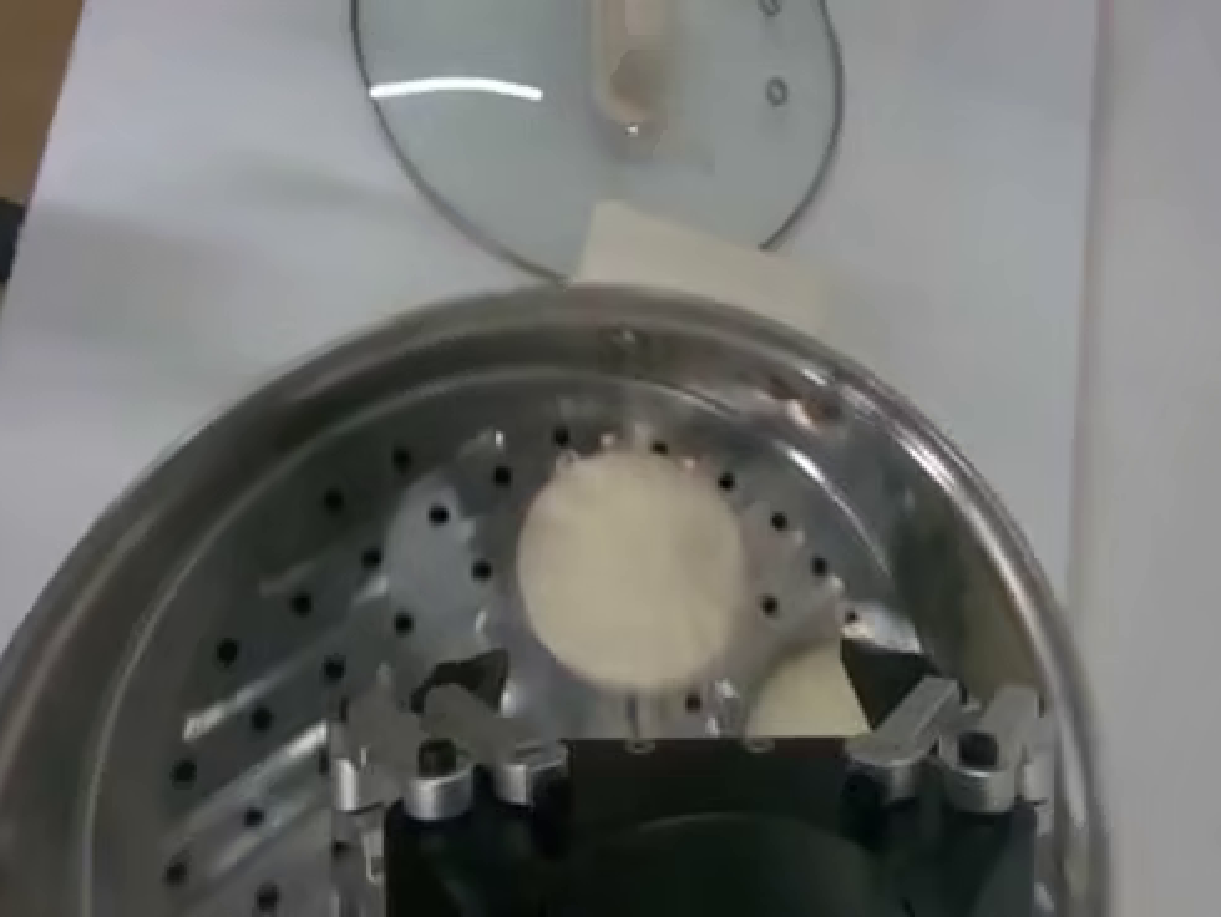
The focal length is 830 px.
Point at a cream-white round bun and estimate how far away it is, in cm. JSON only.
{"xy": [639, 621], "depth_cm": 26.9}
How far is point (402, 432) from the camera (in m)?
0.271
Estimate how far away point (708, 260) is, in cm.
24.7
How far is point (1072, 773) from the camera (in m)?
0.232
